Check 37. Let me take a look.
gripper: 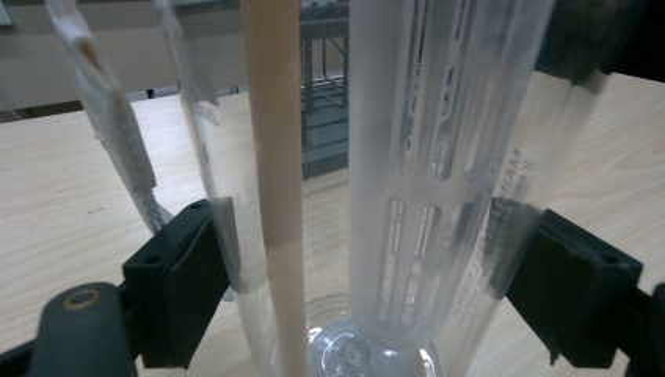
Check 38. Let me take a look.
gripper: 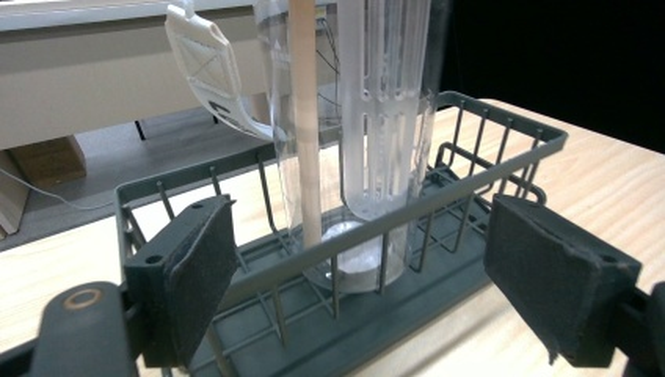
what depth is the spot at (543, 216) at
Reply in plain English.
In this image, the depth of the spot at (543, 216) is roughly 83 millimetres.

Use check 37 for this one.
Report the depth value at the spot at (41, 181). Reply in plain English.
The distance between the lens and the spot at (41, 181) is 245 millimetres.

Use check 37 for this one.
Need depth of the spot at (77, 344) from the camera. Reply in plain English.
The camera's distance to the spot at (77, 344) comes out to 50 millimetres.

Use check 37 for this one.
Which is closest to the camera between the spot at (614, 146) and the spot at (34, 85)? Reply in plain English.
When the spot at (614, 146) and the spot at (34, 85) are compared by distance to the camera, the closer is the spot at (614, 146).

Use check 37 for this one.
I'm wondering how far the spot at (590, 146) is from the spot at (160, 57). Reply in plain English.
The spot at (160, 57) and the spot at (590, 146) are 1571 millimetres apart.

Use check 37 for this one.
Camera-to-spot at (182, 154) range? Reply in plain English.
From where the picture was taken, the spot at (182, 154) is about 279 millimetres away.

